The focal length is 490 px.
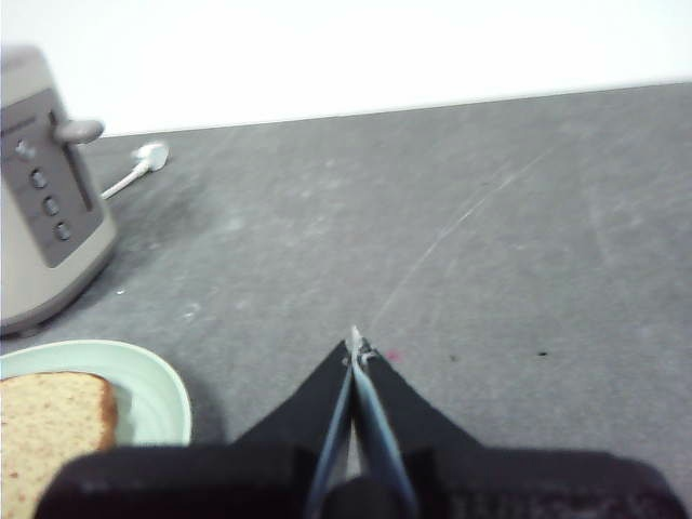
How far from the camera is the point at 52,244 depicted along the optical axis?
35.7cm

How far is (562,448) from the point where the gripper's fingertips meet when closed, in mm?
163

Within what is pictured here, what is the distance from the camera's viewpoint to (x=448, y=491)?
5.3 cm

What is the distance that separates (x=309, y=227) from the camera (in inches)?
18.23

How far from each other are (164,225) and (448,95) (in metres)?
0.462

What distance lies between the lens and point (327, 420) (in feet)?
0.285

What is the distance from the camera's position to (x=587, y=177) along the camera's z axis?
1.584ft

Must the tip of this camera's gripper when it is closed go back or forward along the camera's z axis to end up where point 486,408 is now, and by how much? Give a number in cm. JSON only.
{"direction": "forward", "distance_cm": 13.2}

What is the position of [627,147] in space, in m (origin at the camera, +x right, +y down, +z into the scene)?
(0.296, -0.120, 0.532)

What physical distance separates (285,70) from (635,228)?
21.29 inches

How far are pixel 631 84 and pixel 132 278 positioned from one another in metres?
0.709

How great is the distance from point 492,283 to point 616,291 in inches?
3.19

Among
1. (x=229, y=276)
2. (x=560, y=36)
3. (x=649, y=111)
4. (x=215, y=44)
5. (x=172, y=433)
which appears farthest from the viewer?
(x=215, y=44)

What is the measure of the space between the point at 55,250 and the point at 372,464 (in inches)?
13.68

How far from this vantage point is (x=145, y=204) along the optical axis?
0.552 meters

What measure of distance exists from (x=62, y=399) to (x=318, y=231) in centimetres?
24.3

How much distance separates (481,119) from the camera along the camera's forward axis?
0.665 m

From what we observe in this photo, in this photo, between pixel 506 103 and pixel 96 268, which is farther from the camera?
pixel 506 103

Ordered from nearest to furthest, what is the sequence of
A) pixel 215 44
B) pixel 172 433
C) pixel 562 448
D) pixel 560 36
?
pixel 562 448 < pixel 172 433 < pixel 560 36 < pixel 215 44

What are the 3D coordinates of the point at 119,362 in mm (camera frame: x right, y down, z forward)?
(-145, 65, 302)

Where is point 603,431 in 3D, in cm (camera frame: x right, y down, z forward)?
(12.5, 8.7, 24.6)

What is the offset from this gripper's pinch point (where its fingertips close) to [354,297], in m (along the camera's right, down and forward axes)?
(0.000, 0.004, 0.228)

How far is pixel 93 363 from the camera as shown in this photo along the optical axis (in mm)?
305

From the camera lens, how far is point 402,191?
50.5 cm

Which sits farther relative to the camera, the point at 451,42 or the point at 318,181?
the point at 451,42

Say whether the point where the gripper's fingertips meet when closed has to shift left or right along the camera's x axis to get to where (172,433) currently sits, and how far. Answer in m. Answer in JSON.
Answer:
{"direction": "left", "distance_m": 0.097}

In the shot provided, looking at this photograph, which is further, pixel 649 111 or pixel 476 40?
pixel 476 40
